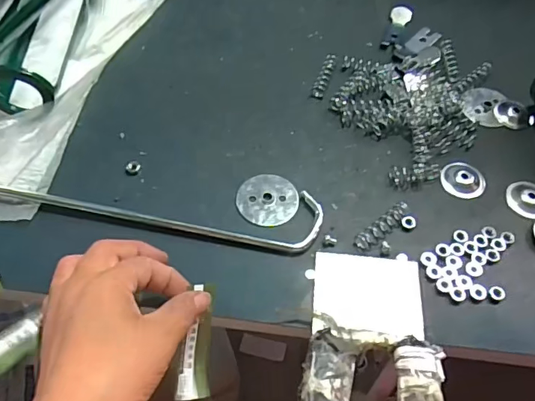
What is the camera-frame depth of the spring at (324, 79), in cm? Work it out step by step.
Edges: (334, 54), (315, 98)
Real size across the view ≈ 4.4 cm
Size in pixels = √((334 - 315)² + (98 - 54)²) = 48 px
Focal length ≈ 480 px
Depth = focal length × real size / size in pixels = 480 × 4.4 / 48 = 44.0 cm
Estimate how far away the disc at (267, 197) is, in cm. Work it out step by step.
Edges: (235, 200), (299, 200)
Real size across the view ≈ 4.9 cm
Size in pixels = 299 - 235 = 64 px
Depth = focal length × real size / size in pixels = 480 × 4.9 / 64 = 36.8 cm
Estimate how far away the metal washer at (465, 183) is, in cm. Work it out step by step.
Edges: (440, 180), (486, 180)
Real size across the view ≈ 3.6 cm
Size in pixels = 486 - 440 = 46 px
Depth = focal length × real size / size in pixels = 480 × 3.6 / 46 = 37.6 cm
